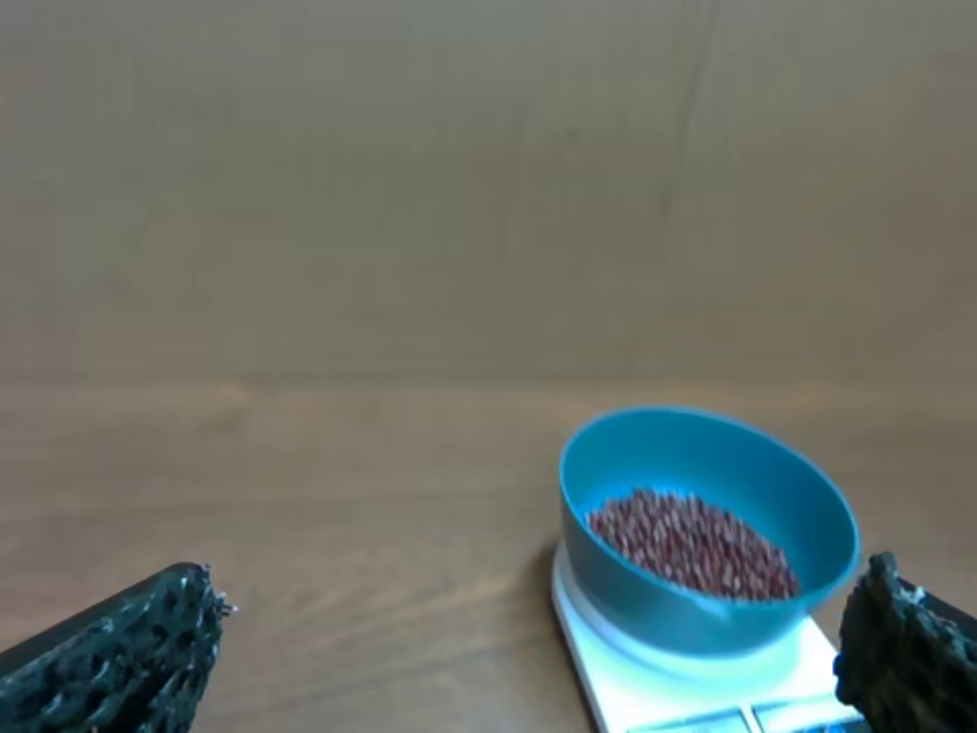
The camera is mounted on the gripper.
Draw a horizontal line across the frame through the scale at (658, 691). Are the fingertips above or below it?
The fingertips appear above the scale at (658, 691) in the frame.
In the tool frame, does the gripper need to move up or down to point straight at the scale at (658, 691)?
In the gripper's own frame, the vertical direction toward the scale at (658, 691) is down.
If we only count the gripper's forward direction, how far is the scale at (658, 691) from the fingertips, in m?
The forward offset of the scale at (658, 691) from the gripper's fingertips along the tool axis is 0.166 m.
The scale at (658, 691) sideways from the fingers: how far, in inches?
The lateral offset of the scale at (658, 691) from the gripper fingertips is 2.4 in right.
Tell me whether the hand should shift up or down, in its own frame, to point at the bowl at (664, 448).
For pointing at the bowl at (664, 448), the required vertical shift in gripper coordinates is down.
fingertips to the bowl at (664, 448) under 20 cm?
Nope
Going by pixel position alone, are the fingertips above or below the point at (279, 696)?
In the photo, the fingertips are above the point at (279, 696).
